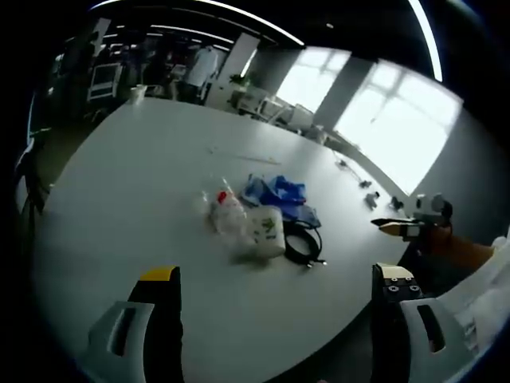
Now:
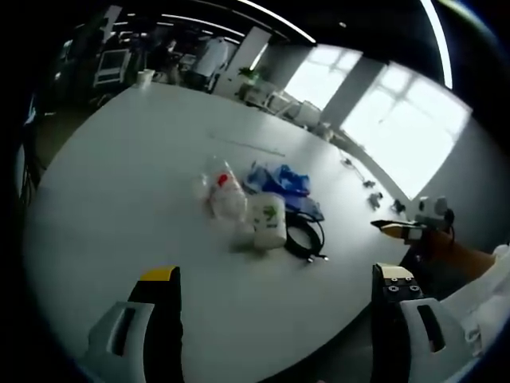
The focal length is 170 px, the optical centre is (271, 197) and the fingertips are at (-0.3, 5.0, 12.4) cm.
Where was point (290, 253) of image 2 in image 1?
[290, 260]
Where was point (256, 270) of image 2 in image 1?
[257, 279]
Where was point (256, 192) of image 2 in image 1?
[255, 205]
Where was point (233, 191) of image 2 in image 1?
[232, 206]
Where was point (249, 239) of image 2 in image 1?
[250, 250]
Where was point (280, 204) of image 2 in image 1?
[278, 216]
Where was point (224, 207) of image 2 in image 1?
[225, 222]
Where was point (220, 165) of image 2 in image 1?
[218, 182]
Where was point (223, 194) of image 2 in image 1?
[223, 210]
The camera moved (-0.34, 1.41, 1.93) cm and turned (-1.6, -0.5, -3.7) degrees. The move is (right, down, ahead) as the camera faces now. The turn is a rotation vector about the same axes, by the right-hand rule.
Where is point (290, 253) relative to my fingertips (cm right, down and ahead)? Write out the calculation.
Match in image 1: (290, 260)
Lens distortion: small
With the camera's turn undone = (290, 260) rotated by (1.6, 0.5, 3.7) degrees = (287, 256)
Disparity in x = 287 - 290 = -3 px, too small to triangulate
Depth: about 30.8 cm
Right of the camera: about 3.5 cm
Down from the camera: about 10.6 cm
From the fingertips = (right, down, depth) - fingertips = (3.5, 10.6, 30.8) - (-0.3, 5.0, 12.4) = (3.8, 5.6, 18.4) cm
Is that point where the fingertips would close? no
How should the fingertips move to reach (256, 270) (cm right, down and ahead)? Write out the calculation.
Match in image 1: (257, 279)
Lens distortion: small
With the camera's turn undone = (257, 279) rotated by (1.6, 0.5, 3.7) degrees = (254, 272)
Disparity in x = 254 - 256 = -2 px, too small to triangulate
Depth: about 24.6 cm
Right of the camera: about -2.5 cm
Down from the camera: about 11.5 cm
From the fingertips = (right, down, depth) - fingertips = (-2.5, 11.5, 24.6) - (-0.3, 5.0, 12.4) = (-2.2, 6.5, 12.2) cm
Is that point where the fingertips would close? no
